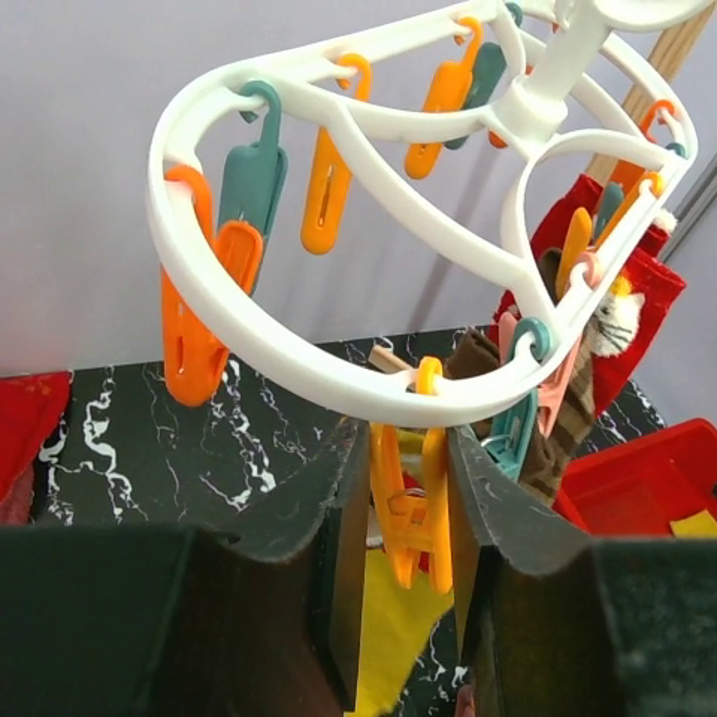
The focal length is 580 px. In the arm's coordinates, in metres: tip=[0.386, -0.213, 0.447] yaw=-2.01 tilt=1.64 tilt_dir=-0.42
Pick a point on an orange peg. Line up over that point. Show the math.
Orange peg: pixel (411, 517)
Spot straight below the gripper: (413, 439)
Gap right in the image ~ 0.008 m
Gap up in the image ~ -0.005 m
Image right, in the arm's axes = (cos(yaw), sin(yaw)) = (cos(-2.01), sin(-2.01)) = (-0.425, -0.905)
Image up, in the arm's axes = (-sin(yaw), cos(yaw)) = (0.905, -0.425)
Move = gap right * image right + gap up * image up = 0.008 * (-0.425, -0.905) + (-0.005) * (0.905, -0.425) = (-0.008, -0.005) m
New position = tip + move = (0.386, -0.213) + (-0.008, -0.005) = (0.378, -0.218) m
Length of the move = sqrt((-0.008)**2 + (-0.005)**2) = 0.009 m
Lined up already (within 0.02 m)? 0.009 < 0.02, so yes
